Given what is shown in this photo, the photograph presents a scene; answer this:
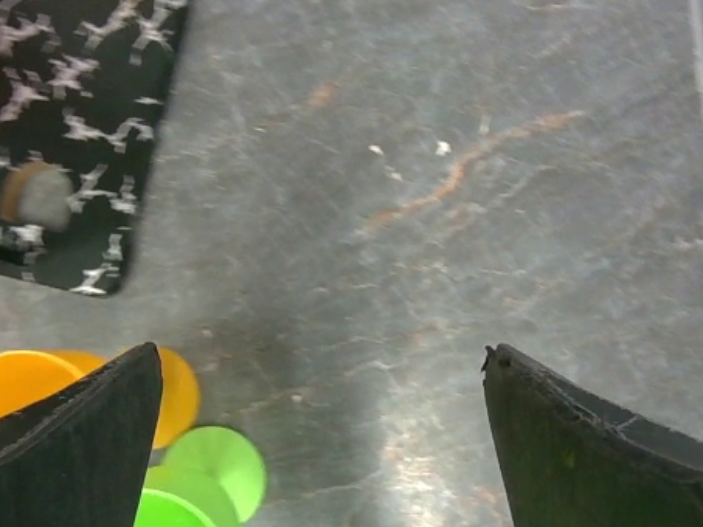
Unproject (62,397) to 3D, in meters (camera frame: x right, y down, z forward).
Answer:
(-0.052, 0.024, 0.105)

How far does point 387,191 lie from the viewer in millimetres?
436

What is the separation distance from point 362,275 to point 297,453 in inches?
5.27

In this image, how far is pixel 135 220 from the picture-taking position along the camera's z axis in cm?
42.7

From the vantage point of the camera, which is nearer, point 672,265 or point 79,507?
point 79,507

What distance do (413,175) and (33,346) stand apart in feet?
0.99

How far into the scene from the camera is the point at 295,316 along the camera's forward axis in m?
0.43

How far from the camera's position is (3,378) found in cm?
27.2

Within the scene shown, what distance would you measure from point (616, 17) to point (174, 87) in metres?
0.32

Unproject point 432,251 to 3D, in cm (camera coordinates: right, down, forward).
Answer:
(5.6, -0.8, 43.1)

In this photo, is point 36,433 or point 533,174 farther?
point 533,174

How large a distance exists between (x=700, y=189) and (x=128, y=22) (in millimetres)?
421

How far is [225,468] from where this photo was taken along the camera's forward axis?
0.41 m

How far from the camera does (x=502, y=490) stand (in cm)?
41.3

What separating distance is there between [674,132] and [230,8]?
331 millimetres

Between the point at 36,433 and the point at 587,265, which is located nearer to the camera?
the point at 36,433

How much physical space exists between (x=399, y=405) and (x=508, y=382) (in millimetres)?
299

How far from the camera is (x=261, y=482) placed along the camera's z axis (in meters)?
0.41

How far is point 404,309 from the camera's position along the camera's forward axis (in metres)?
0.43

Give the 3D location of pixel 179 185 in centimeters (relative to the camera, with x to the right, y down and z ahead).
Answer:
(-12.6, -5.7, 44.0)

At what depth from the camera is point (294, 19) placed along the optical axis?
1.480 ft
